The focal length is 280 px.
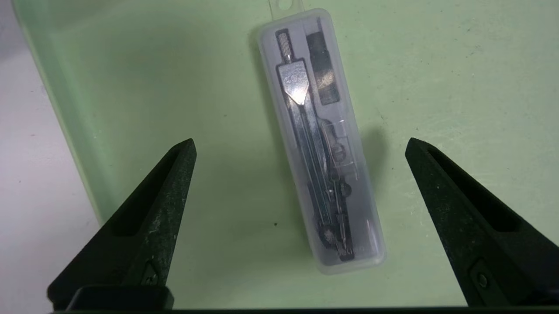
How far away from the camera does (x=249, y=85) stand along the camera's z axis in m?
0.151

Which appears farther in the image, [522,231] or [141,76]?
[141,76]

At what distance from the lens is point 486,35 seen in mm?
137

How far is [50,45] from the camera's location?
0.516 feet

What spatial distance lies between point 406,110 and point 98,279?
143 millimetres

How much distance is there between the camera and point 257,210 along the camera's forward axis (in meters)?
0.156

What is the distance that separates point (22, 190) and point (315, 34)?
0.192 m

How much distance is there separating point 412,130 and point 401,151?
1.2 cm

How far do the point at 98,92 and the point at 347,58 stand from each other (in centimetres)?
13.9

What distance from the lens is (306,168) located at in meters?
0.141

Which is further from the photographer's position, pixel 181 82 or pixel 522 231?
pixel 181 82

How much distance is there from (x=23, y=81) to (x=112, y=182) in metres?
0.079

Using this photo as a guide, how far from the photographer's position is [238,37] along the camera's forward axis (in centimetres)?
14.9

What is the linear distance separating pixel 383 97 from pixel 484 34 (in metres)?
0.056

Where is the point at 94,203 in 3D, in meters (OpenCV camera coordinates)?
(-0.107, 0.029, 0.165)

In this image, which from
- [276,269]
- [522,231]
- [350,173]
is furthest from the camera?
[276,269]

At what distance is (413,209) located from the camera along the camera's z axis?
0.485ft

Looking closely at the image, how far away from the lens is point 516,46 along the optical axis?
0.136 m

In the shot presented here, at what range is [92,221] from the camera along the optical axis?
0.547 ft

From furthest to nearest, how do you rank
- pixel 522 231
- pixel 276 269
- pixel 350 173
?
pixel 276 269 → pixel 350 173 → pixel 522 231

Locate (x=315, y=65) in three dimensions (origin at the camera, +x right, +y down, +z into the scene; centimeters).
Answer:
(1.9, -4.3, 13.6)

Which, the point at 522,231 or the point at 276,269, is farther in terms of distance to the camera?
the point at 276,269

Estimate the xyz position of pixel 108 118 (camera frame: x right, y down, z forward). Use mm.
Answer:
(-95, -21, 159)
